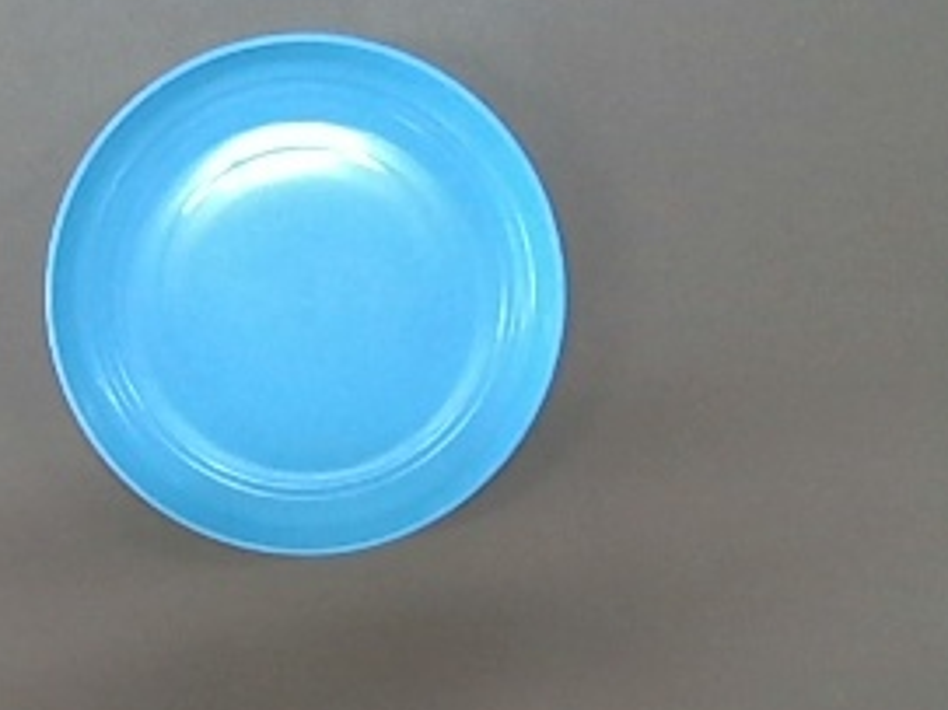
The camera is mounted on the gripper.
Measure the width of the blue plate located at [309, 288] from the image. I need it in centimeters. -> About 19.7 centimeters.
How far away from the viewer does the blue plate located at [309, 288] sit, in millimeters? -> About 534 millimeters.
